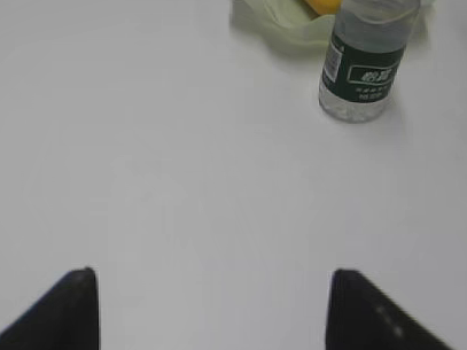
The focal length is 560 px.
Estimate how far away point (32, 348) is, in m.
0.086
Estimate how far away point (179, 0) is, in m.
0.599
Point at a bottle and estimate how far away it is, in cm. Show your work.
Position in the image: (380, 4)
Edges: (342, 0), (413, 23)
Span in pixels = √((413 − 342)² + (23 − 0)²) = 75 px
Actual span ≈ 5.3 cm
Depth = focal length × actual span ÷ span in pixels = 560 × 5.3 ÷ 75 = 39.6 cm
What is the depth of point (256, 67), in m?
0.527
